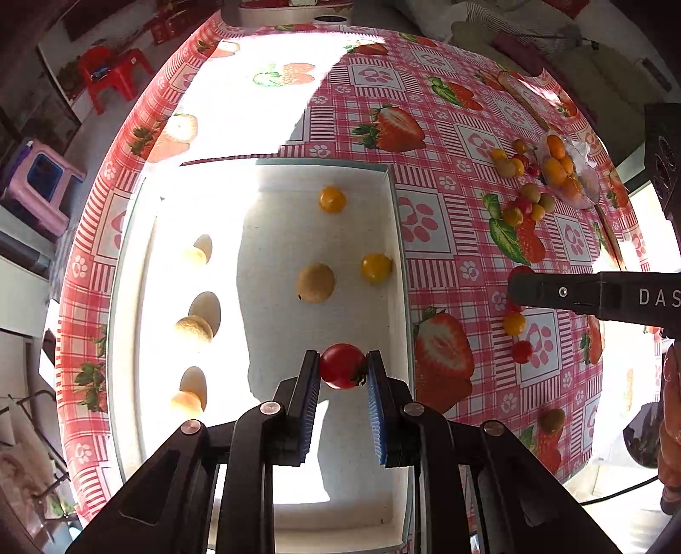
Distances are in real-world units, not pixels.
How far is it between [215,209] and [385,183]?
0.142m

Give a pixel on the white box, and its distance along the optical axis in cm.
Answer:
(396, 239), 17.8 cm

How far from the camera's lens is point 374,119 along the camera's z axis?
9.74 inches

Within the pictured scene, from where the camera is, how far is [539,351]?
0.660 ft

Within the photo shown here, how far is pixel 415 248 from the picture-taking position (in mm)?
210

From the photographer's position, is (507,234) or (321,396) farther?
(507,234)

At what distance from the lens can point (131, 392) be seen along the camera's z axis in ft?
0.476

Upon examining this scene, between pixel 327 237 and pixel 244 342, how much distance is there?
10.0 cm

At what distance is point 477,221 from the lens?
22.7 cm

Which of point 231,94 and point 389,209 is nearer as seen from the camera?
point 389,209

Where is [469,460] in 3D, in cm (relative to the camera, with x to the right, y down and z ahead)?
(3.7, 5.0, 5.9)

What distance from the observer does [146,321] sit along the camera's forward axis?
16.5cm

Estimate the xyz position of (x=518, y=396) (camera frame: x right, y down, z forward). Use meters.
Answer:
(0.161, 0.097, 0.188)

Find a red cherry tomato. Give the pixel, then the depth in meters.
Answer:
(341,365), 0.115 meters

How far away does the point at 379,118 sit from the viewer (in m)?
0.248

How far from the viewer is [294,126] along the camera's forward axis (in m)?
0.233

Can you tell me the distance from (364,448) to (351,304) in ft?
0.348

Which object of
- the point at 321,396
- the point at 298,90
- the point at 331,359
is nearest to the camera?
the point at 331,359

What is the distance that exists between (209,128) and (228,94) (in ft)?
0.233
